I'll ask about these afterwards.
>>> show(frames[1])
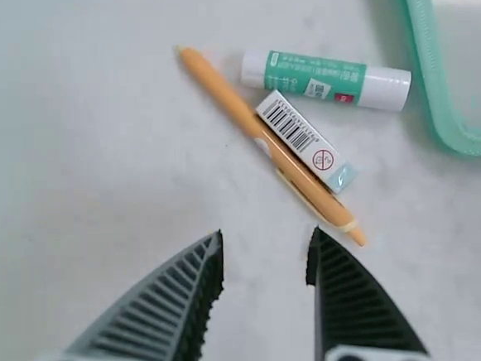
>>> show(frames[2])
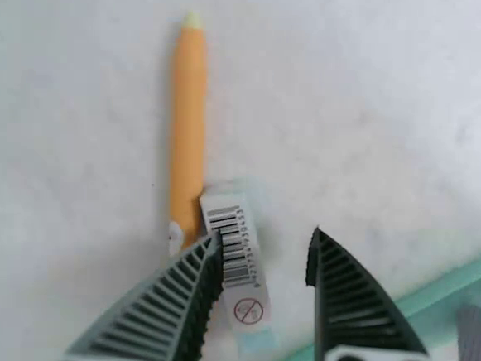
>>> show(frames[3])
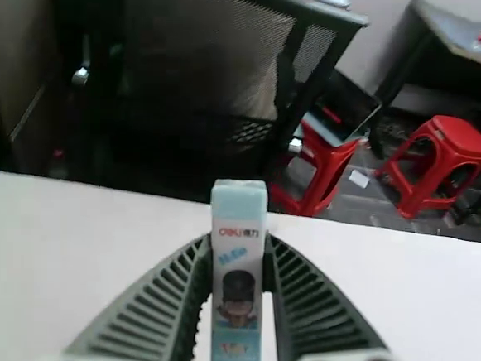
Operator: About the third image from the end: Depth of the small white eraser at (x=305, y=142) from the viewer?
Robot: Somewhere near 0.176 m.
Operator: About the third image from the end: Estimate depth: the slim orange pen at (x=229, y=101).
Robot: The slim orange pen at (x=229, y=101) sits about 0.183 m away.
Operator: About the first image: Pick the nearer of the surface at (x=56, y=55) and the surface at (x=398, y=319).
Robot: the surface at (x=398, y=319)
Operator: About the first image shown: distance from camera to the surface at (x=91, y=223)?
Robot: Approximately 0.206 m.
